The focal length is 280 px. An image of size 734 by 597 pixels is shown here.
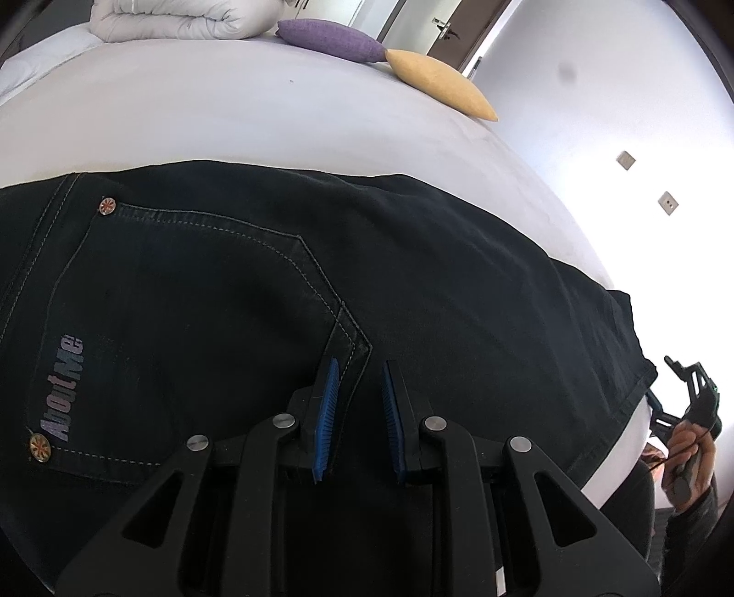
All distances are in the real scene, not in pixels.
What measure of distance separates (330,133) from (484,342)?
0.835 feet

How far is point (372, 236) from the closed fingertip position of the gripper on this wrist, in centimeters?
7.6

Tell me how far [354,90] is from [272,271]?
0.50 m

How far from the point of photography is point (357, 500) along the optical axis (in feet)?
0.30

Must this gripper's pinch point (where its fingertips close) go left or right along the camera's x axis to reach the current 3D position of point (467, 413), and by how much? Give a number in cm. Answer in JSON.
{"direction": "right", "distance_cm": 5.5}

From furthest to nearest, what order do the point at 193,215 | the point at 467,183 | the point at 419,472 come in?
the point at 467,183
the point at 193,215
the point at 419,472

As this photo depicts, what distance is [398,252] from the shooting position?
163 mm

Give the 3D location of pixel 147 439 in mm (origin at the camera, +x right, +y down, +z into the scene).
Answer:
(-83, 56, 76)

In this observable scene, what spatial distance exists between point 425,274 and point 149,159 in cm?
22.1

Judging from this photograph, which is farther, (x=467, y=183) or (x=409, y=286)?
(x=467, y=183)

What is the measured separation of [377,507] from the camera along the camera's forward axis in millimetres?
92

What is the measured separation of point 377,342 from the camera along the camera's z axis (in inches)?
5.18

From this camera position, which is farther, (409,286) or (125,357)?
(409,286)

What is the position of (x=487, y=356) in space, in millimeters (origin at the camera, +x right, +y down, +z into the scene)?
(75, 36, 152)

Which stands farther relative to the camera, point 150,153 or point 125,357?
point 150,153

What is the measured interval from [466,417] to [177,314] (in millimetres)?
146

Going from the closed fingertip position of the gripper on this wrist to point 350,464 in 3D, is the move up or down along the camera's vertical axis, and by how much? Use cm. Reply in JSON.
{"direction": "down", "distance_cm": 3.3}

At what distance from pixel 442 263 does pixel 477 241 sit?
0.164 ft

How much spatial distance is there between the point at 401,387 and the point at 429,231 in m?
0.12

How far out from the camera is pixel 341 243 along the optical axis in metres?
0.15

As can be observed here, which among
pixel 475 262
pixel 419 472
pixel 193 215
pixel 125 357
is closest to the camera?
pixel 419 472

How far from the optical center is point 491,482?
62 mm

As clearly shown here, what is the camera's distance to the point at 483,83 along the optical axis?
2.13 m

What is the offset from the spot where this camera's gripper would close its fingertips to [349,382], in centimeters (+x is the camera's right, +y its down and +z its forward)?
(-0.5, 0.2, -1.3)

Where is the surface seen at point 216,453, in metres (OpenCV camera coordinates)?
(-0.040, 0.043, 0.062)

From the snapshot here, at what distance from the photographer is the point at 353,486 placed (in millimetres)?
95

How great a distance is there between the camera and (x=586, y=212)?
1.17 meters
